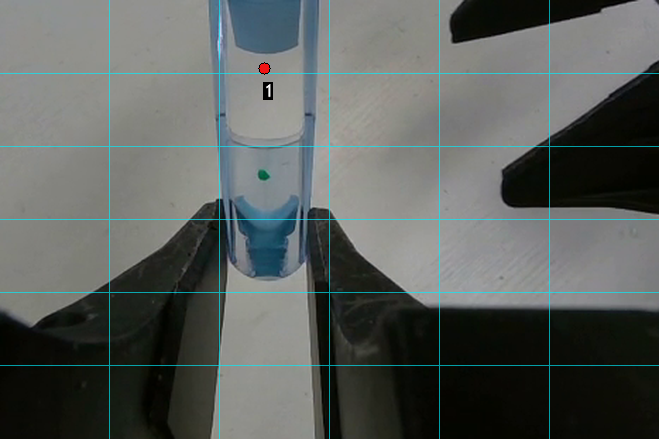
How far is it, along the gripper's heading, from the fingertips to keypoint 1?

approximately 18 mm

